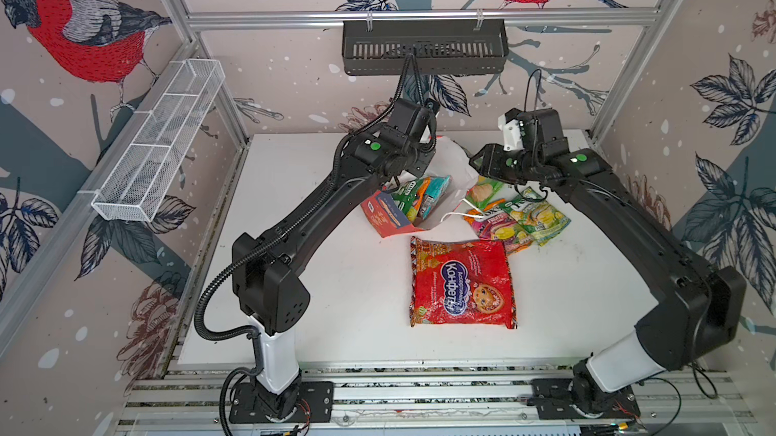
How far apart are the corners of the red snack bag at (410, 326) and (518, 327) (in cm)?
23.5
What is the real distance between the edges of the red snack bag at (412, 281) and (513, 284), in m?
0.234
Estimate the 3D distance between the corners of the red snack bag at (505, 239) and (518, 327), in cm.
20.4
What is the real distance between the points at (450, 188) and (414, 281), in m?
0.246
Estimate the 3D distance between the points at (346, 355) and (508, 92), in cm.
87.2
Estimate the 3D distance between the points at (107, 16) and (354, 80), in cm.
59.1
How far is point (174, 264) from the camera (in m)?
0.920
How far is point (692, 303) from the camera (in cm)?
41.4
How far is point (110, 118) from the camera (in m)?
0.739
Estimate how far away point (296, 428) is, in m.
0.724
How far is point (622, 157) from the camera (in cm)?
112.7
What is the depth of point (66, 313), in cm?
63.1
